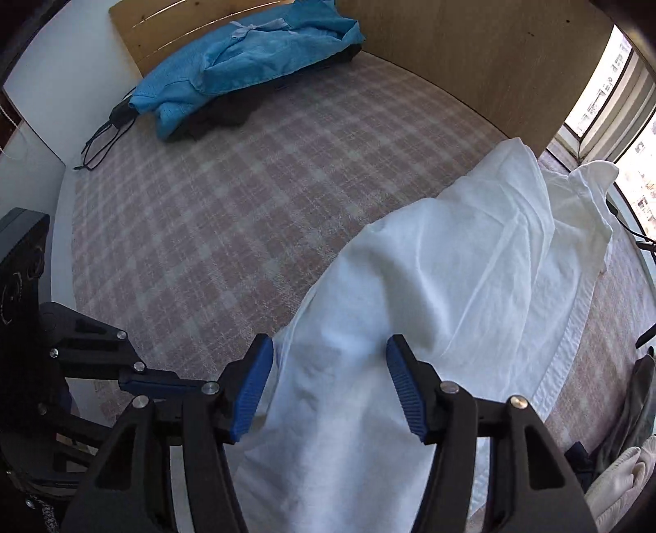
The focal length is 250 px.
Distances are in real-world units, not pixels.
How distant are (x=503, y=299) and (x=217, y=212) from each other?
235 millimetres

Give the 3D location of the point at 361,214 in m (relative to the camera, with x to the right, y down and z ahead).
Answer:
(0.027, -0.047, 0.197)

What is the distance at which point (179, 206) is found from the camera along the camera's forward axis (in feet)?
0.698

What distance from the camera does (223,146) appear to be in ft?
0.774

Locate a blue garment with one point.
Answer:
[254, 58]

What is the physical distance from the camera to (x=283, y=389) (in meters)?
0.130

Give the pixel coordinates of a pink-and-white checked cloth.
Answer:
(254, 205)

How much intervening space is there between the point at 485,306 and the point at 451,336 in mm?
33

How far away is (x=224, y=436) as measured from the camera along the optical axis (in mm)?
63

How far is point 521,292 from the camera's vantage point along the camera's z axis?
0.450 feet

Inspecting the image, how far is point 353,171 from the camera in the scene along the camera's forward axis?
0.213 m

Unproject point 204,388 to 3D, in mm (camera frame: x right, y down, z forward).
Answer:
(-44, 41, 76)

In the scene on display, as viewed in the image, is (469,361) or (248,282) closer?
(469,361)

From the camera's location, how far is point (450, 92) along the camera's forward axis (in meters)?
0.257

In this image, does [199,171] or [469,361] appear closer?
[469,361]

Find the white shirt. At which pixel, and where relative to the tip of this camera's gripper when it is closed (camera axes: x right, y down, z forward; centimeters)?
[451, 295], offset (7.1, -2.4, 0.5)

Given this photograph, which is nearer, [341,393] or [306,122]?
[341,393]

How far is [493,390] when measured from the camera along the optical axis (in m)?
0.123

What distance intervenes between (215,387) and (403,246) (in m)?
0.119

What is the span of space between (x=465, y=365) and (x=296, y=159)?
217 millimetres
